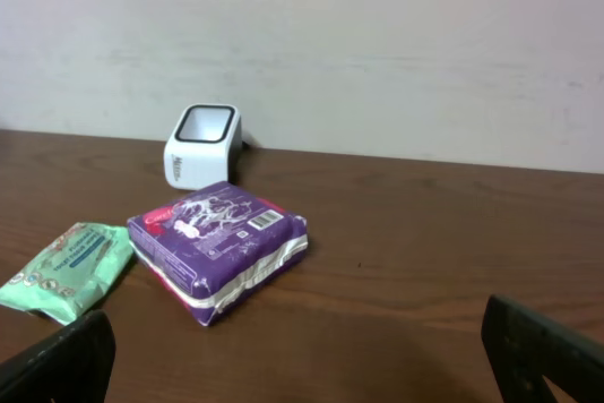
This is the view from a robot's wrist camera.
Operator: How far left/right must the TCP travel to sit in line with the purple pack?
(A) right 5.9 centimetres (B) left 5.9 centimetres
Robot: (B)
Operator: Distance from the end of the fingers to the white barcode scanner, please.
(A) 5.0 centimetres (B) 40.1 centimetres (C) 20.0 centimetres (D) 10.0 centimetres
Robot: (B)
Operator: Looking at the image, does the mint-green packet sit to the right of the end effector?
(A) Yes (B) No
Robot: (B)
